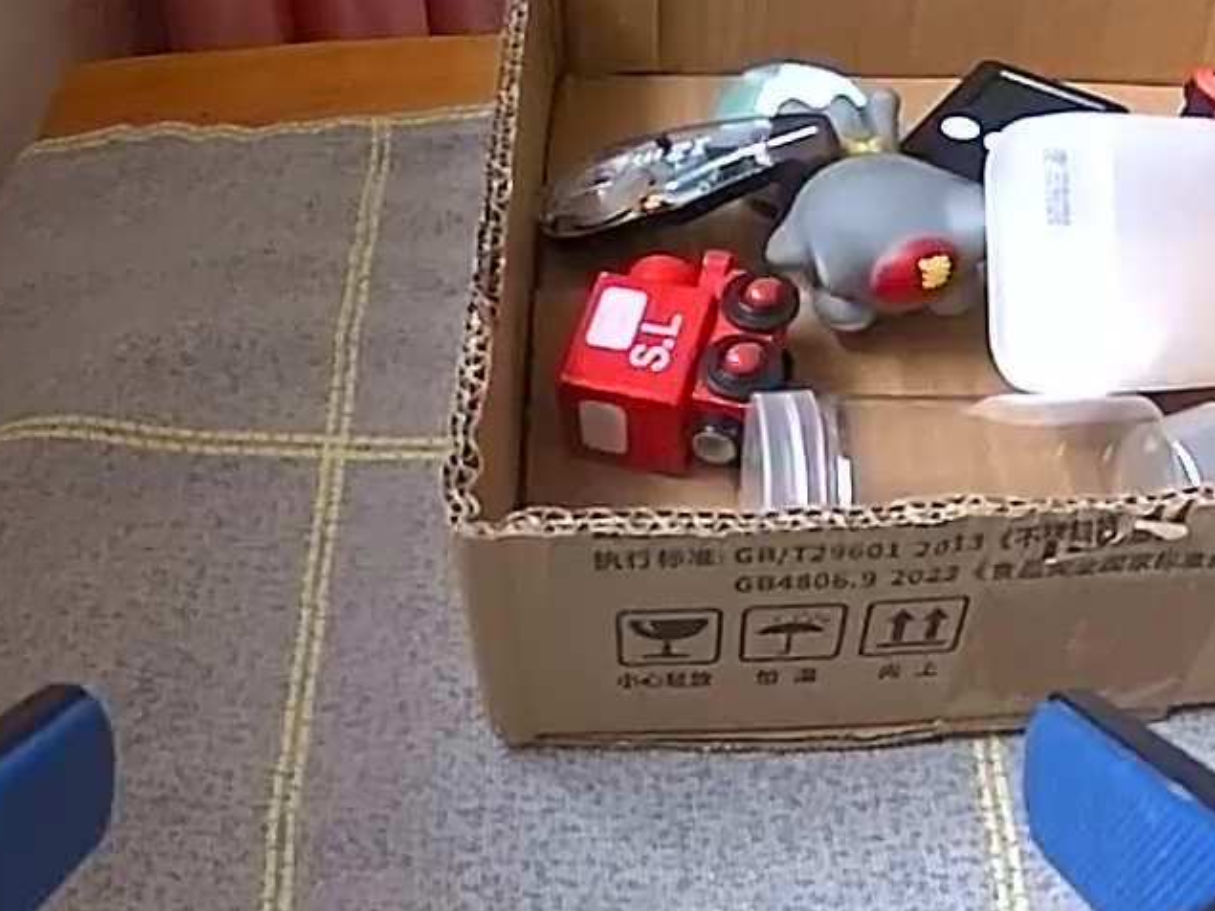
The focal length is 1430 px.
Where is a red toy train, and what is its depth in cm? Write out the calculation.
Pixel: (676, 343)
Edges: (573, 335), (783, 384)
Size in the image = √((783 − 573)² + (384 − 335)²) = 216 px
Real size ≈ 4.9 cm
Distance from the camera = focal length × real size ÷ size in the image = 1430 × 4.9 ÷ 216 = 32.4 cm
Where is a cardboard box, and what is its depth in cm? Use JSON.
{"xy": [611, 594], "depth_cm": 25.9}
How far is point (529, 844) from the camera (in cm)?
28.7
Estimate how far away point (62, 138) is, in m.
0.468
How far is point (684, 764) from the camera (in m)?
0.298
